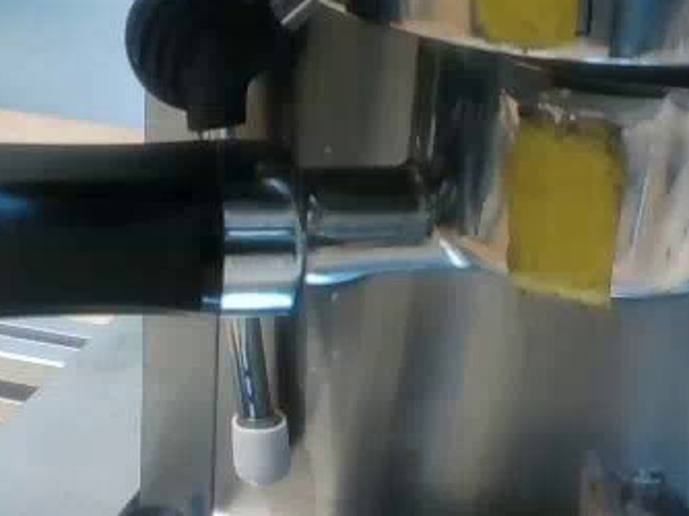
Checking: how far is the black knob located at 192,38 from the surface at 283,1?
[a] 4.9 cm [b] 1.9 cm [c] 7.8 cm [d] 3.1 cm
-> b
Relative to the camera, is the black knob located at 192,38 nearer than the metal holder located at 667,221?
[a] No [b] Yes
-> a
Which of the surface at 260,488 and the surface at 302,240 is at the greater distance from the camera?
[a] the surface at 302,240 [b] the surface at 260,488
-> b
Out of the surface at 458,448 and the surface at 147,219, which is closer in?
[a] the surface at 458,448 [b] the surface at 147,219
-> b
i need the depth for the surface at 378,302
[a] 14.1 cm [b] 27.5 cm
-> b
What's the depth to the surface at 283,1?
[a] 25.2 cm [b] 8.1 cm [c] 17.3 cm [d] 11.8 cm
-> a
How much distance separates the camera from the surface at 362,244?
[a] 10.5 cm [b] 5.6 cm [c] 19.7 cm [d] 3.0 cm
-> c
